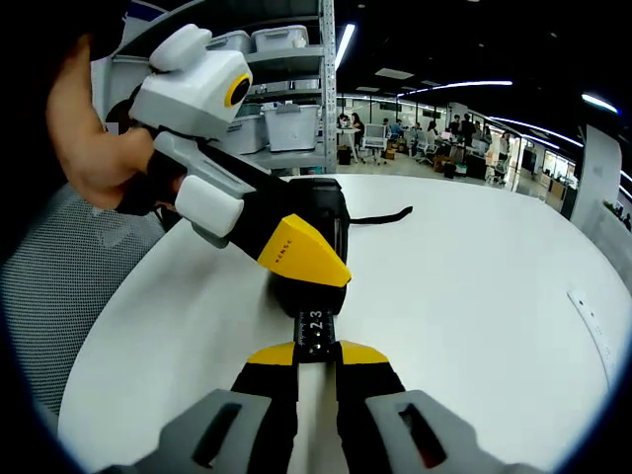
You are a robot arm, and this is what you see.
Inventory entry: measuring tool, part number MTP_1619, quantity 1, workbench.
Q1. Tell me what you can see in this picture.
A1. A gripper holds the end of a numbered strip coming from an object on a table, while another hand-held gripper reaches in from the left, with storage shelves and an office with people behind.

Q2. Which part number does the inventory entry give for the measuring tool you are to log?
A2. MTP_1619

Q3. Can you estimate how far the case seen at (316, 212) is from point (426, 197) in millimetres?
A3. Roughly 325 millimeters in a straight line.

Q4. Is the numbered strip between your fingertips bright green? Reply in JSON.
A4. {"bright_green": false, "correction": "The numbered strip is black with white markings."}

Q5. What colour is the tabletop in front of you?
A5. The tabletop is white.

Q6. I need to know: is the case seen at (316, 212) over 50 millimeters from the camera? (Y/N)
A6. Y

